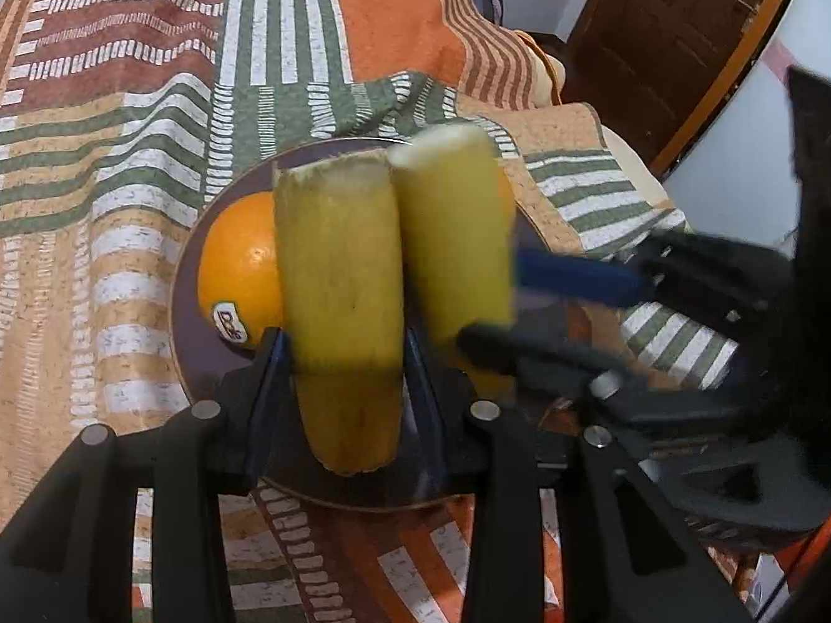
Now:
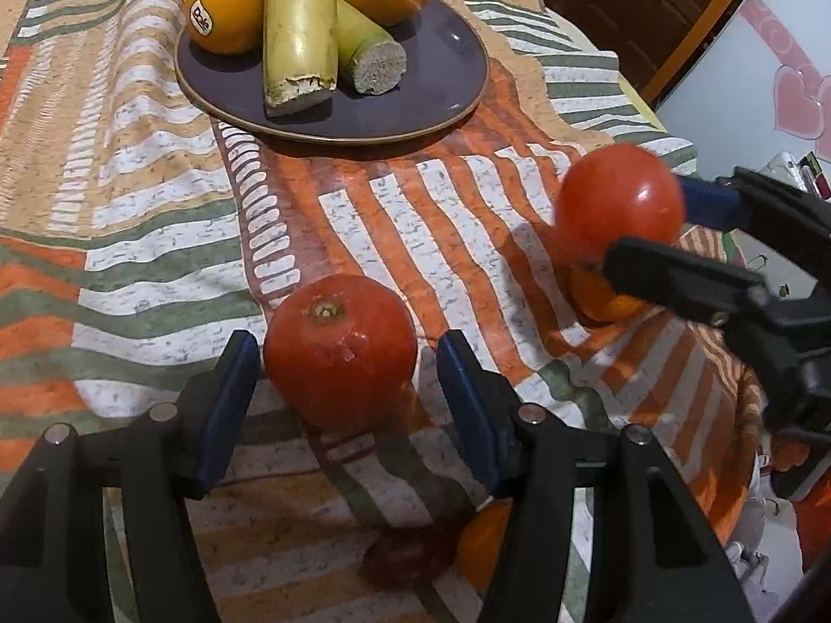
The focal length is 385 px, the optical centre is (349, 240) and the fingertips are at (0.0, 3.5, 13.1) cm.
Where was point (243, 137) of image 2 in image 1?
[289, 506]
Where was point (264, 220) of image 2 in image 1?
[327, 601]
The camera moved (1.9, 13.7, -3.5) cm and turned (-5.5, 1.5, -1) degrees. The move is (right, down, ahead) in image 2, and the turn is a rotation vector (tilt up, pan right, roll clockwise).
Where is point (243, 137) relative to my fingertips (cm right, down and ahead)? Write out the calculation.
In image 1: (289, 506)
Lens distortion: too large to triangulate
Depth ~ 16.8 cm
Right of the camera ~ -4.9 cm
Down from the camera ~ -4.7 cm
Offset = (right, down, depth) - fingertips = (-4.9, -4.7, 16.8) - (0.0, 3.5, 13.1) = (-4.9, -8.2, 3.7) cm
Between the fingers? no
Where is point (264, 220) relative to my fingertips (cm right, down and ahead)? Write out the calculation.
In image 1: (327, 601)
Lens distortion: too large to triangulate
Depth ~ 14.6 cm
Right of the camera = (x - centre x) * depth / focal length = (264 - 349) * 14.6 / 385 = -3.2 cm
Down from the camera = (y - centre y) * depth / focal length = (220 - 240) * 14.6 / 385 = -0.8 cm
Offset = (right, down, depth) - fingertips = (-3.2, -0.8, 14.6) - (0.0, 3.5, 13.1) = (-3.2, -4.3, 1.5) cm
Between the fingers? no
